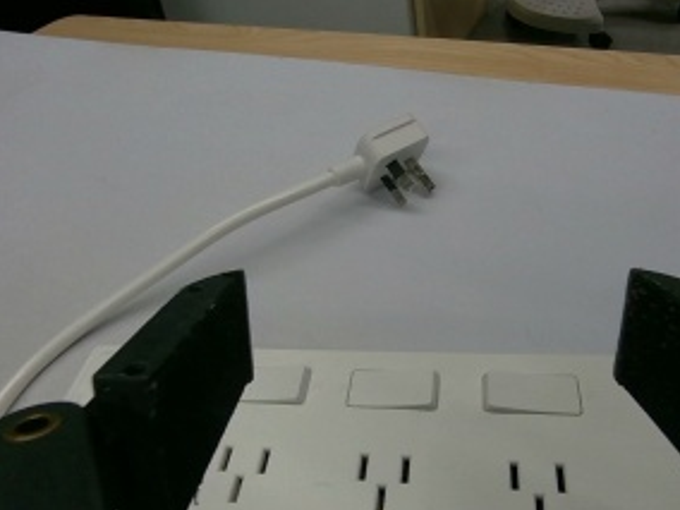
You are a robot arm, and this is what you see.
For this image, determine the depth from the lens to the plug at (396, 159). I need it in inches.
About 10.4 inches
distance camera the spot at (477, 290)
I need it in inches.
About 8.8 inches
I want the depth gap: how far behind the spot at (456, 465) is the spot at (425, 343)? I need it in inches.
About 2.4 inches
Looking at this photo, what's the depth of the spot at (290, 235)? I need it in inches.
About 10.8 inches
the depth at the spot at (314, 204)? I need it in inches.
About 11.4 inches
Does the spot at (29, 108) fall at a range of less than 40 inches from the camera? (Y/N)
Y
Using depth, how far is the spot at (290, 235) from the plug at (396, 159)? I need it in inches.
About 2.6 inches
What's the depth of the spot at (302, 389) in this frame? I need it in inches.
About 6.9 inches
